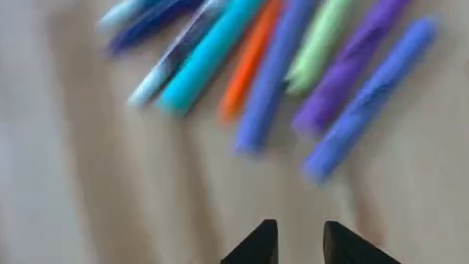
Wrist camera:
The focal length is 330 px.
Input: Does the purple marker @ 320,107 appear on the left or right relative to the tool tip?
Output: Right
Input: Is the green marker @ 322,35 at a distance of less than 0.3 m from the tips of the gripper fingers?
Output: Yes
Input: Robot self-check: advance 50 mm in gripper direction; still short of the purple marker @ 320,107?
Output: Yes
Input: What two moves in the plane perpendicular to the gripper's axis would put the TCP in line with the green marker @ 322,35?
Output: Right 0.017 m; up 0.070 m
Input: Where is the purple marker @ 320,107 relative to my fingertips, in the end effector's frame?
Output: Right 0.016 m; up 0.028 m; forward 0.106 m
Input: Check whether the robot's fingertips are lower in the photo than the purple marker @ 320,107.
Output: Yes
